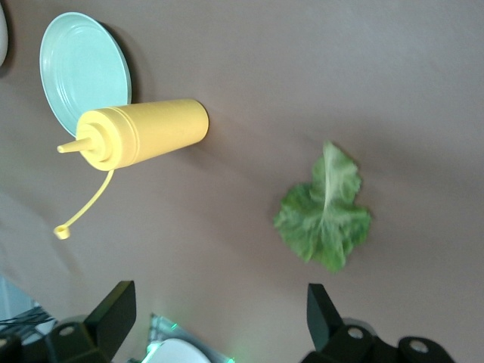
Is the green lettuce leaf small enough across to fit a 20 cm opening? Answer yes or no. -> Yes.
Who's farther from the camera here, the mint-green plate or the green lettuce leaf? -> mint-green plate
